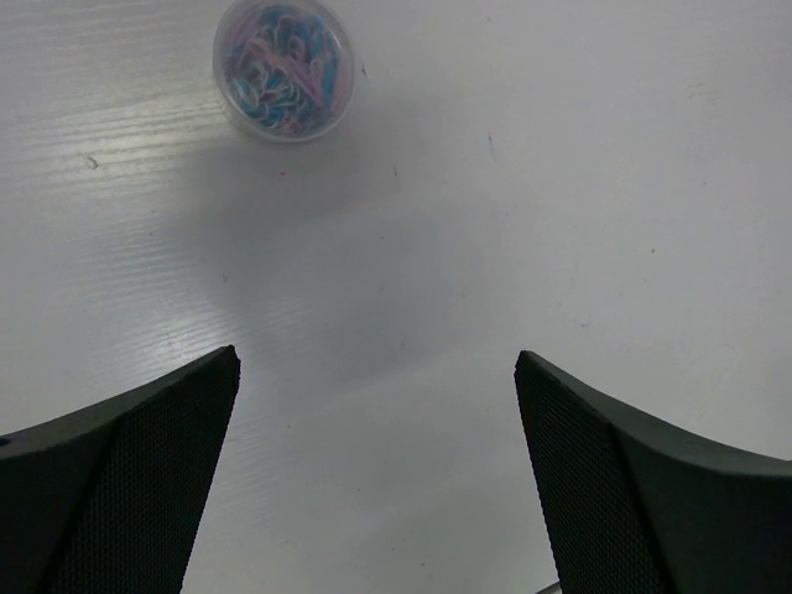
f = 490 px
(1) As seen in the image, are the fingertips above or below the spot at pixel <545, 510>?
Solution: above
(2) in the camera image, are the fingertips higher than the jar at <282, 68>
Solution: no
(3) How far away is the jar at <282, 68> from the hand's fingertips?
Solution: around 132 mm
